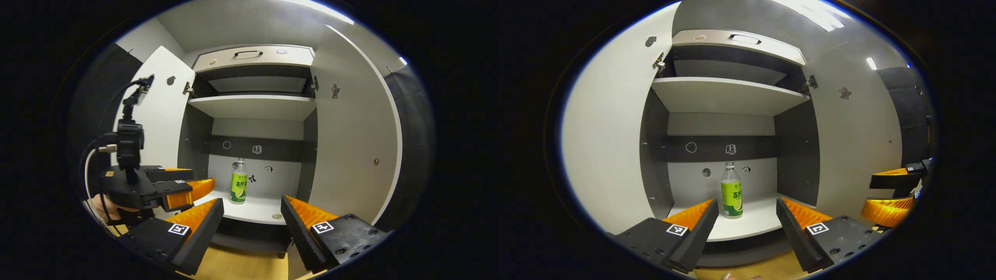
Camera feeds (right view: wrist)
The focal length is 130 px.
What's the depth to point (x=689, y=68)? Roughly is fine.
approximately 384 millimetres
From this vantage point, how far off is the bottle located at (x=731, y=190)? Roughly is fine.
approximately 338 millimetres
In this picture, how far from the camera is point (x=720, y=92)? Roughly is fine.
approximately 347 millimetres
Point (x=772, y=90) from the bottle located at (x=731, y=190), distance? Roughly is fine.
approximately 362 millimetres
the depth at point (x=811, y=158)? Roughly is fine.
approximately 388 millimetres
